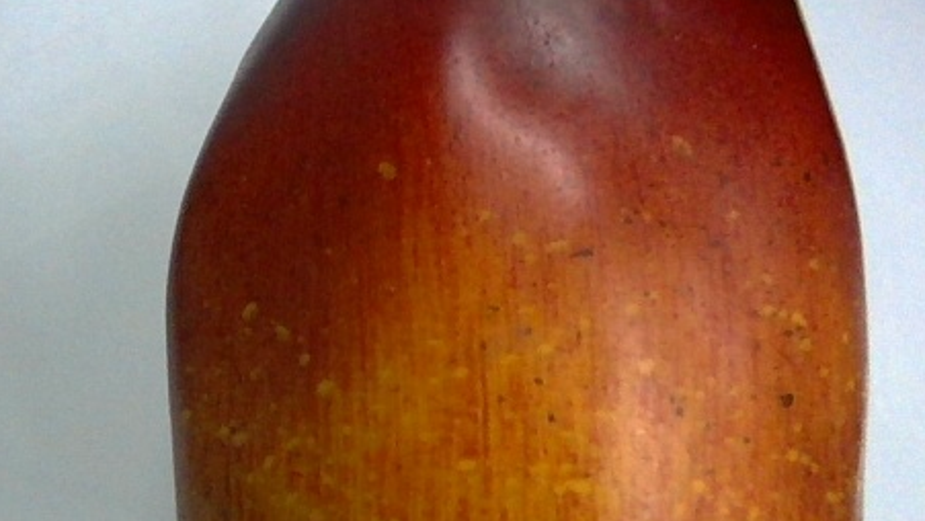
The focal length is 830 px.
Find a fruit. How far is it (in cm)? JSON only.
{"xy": [517, 314], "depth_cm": 5.7}
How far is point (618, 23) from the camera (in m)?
0.064
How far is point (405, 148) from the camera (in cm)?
6.0
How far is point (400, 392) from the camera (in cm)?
5.7
